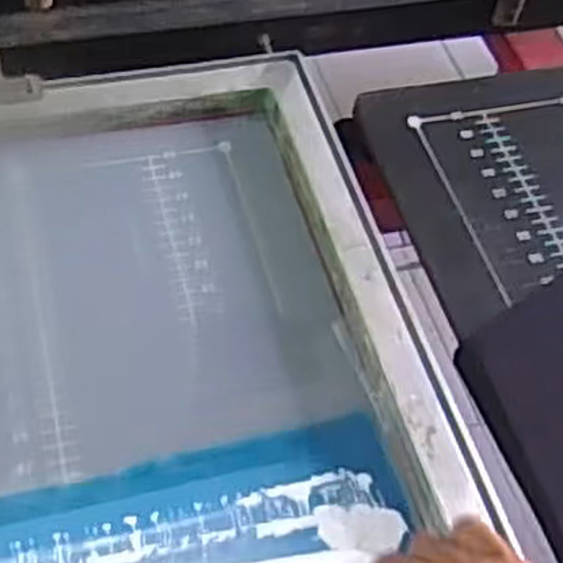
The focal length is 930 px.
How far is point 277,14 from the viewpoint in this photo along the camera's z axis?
0.791 metres

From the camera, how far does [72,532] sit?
539mm

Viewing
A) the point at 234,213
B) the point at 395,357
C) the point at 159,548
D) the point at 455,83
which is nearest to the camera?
the point at 159,548

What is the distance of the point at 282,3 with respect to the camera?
31.15 inches

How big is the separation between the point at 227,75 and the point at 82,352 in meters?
0.243

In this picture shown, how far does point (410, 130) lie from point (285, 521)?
0.329 metres

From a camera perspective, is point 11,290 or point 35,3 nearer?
point 11,290

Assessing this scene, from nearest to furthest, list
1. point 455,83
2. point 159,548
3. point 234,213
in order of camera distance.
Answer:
point 159,548 < point 234,213 < point 455,83

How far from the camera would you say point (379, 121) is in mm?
743

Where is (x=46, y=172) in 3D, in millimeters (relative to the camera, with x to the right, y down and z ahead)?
(-168, -77, 653)

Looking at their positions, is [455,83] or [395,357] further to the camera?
[455,83]

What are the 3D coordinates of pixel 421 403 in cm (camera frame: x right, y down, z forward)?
(8.3, 7.2, 58.8)

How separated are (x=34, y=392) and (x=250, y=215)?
202 mm

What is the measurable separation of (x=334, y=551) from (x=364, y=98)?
1.159 ft

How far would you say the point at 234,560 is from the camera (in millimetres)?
551

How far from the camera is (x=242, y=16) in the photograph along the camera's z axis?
78.5 cm

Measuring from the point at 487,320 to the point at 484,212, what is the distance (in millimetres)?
94

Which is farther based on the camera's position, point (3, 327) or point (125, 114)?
point (125, 114)

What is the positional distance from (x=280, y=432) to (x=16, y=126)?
0.293 metres

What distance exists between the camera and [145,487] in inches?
22.06

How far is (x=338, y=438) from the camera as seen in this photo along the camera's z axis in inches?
23.39

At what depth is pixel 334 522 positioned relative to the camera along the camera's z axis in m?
0.570

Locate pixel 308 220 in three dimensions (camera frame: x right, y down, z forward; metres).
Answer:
(0.019, -0.044, 0.677)
